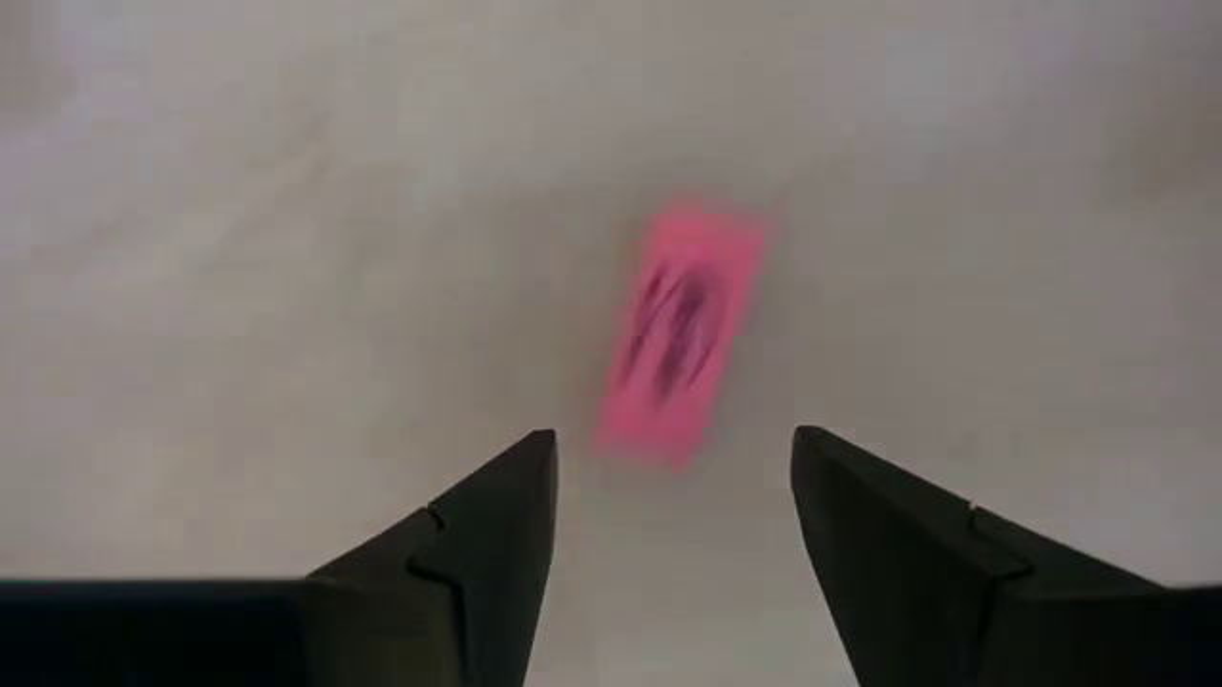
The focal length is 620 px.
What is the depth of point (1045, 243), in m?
0.124
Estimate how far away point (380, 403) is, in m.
0.131
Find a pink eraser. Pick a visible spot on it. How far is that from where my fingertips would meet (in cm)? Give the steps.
Where the fingertips would meet: at (672, 452), depth ≈ 10.9 cm
Pink eraser: at (678, 340), depth ≈ 12.6 cm
Forward = object depth − fingertip depth = 12.6 − 10.9 = 1.7 cm
Right of the fingertips ≈ 0.3 cm
Down from the fingertips ≈ -2.0 cm
Straight-line distance = √(forward² + right² + down²) = √(1.7² + 0.3² + (-2.0)²) = 2.6 cm
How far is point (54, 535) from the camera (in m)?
0.137
